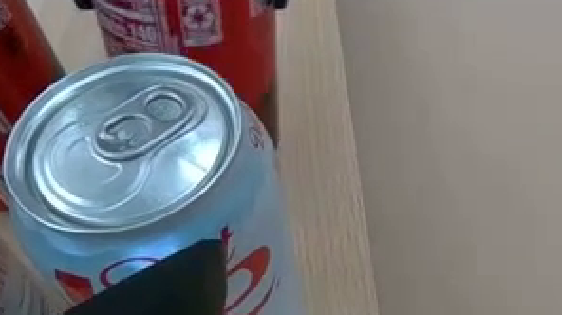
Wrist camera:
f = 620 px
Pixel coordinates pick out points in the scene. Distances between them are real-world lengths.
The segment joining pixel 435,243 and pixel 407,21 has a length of 7 inches.
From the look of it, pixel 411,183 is 13 inches from the camera.
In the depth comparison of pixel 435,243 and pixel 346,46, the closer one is pixel 435,243.
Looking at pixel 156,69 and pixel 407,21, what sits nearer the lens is pixel 156,69.
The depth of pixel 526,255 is 11 inches.
